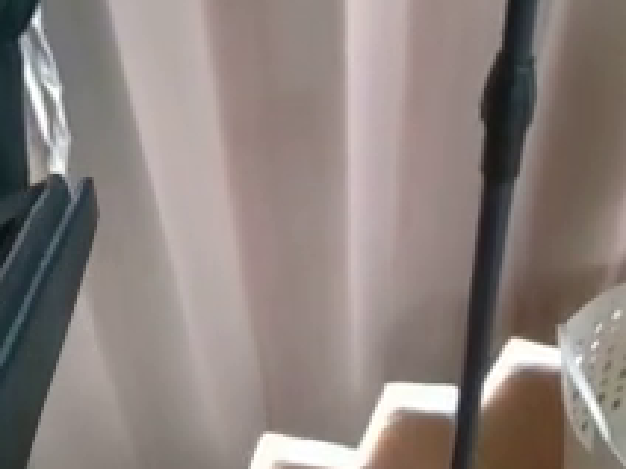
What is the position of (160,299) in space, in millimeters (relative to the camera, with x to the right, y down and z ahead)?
(-154, 66, 996)

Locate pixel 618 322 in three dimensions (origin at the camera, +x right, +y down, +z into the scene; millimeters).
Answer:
(390, 114, 1221)

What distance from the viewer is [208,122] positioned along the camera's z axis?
3.027 feet

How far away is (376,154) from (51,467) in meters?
0.492

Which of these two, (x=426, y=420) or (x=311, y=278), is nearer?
(x=311, y=278)

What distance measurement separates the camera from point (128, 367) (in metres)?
1.098

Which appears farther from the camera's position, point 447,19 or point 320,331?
point 320,331

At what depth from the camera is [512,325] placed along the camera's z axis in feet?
4.774

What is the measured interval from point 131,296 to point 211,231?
105mm

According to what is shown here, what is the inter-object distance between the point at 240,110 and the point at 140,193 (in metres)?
0.128

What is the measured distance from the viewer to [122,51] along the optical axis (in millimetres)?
789

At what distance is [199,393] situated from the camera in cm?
112.1

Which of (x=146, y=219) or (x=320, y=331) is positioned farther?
(x=320, y=331)

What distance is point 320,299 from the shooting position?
3.719 ft

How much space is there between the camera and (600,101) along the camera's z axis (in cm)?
114.5

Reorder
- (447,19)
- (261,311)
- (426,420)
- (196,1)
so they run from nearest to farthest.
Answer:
1. (196,1)
2. (447,19)
3. (261,311)
4. (426,420)

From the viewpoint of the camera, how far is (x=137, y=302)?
3.306 feet

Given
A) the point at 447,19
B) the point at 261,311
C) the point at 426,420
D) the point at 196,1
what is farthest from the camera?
the point at 426,420

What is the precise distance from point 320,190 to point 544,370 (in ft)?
2.188

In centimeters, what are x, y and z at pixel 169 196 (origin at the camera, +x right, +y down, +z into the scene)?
(-13.2, -3.5, 91.0)

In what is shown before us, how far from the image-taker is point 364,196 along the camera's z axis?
1.054 m

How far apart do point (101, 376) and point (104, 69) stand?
0.429 m

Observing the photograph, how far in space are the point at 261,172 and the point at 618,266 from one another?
64.1 centimetres
